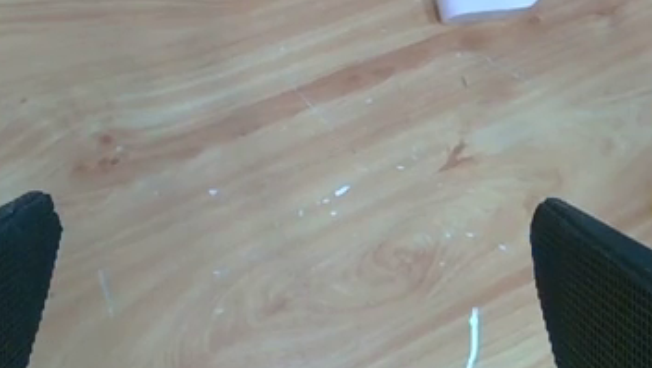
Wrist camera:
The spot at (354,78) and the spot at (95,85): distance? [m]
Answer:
0.142 meters
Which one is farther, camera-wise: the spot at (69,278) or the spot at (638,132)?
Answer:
the spot at (638,132)
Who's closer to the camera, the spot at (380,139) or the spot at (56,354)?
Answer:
the spot at (56,354)
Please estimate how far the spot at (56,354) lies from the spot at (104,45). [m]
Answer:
0.150 meters
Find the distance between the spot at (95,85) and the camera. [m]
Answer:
0.389 meters
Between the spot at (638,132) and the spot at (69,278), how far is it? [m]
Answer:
0.356 meters
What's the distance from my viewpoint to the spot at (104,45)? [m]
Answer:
0.394 meters
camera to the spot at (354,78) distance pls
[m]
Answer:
0.445 meters
